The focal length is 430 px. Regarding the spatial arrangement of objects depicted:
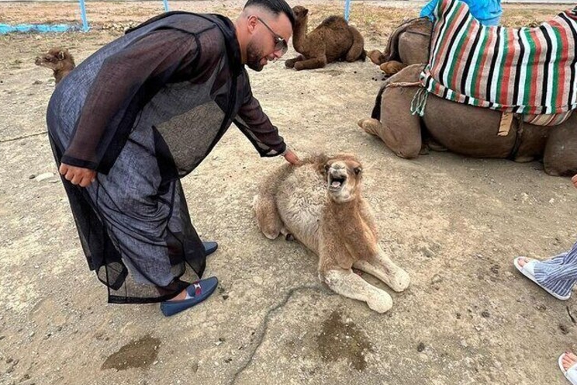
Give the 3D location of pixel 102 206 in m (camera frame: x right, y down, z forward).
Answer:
(-1.03, 0.08, 2.39)

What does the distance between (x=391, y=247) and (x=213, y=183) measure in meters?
1.95

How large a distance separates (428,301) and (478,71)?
2413mm

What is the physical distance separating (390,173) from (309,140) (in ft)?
4.02

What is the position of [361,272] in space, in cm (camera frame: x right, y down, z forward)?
(55, 60, 318)

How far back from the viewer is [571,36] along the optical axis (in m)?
3.84

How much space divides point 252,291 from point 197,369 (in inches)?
27.4

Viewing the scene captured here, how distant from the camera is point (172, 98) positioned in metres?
2.16

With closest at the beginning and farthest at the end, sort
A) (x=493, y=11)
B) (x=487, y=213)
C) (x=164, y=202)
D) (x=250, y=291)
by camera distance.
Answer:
(x=164, y=202), (x=250, y=291), (x=487, y=213), (x=493, y=11)

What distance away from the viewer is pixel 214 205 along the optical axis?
409 centimetres

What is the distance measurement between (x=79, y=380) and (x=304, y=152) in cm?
326

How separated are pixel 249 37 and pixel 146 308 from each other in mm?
1939

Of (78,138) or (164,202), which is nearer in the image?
(78,138)

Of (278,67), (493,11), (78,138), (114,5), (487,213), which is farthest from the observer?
(114,5)

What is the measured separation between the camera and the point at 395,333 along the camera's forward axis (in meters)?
2.70

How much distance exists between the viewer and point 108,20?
11.7 metres

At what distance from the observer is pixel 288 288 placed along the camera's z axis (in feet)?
10.1

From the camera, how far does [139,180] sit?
228 centimetres

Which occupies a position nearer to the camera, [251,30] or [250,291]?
[251,30]

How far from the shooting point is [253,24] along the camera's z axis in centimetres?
222

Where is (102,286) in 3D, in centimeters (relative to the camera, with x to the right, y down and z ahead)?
(-137, 69, 317)

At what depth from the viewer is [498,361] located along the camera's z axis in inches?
98.6

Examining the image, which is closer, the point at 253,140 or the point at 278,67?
the point at 253,140
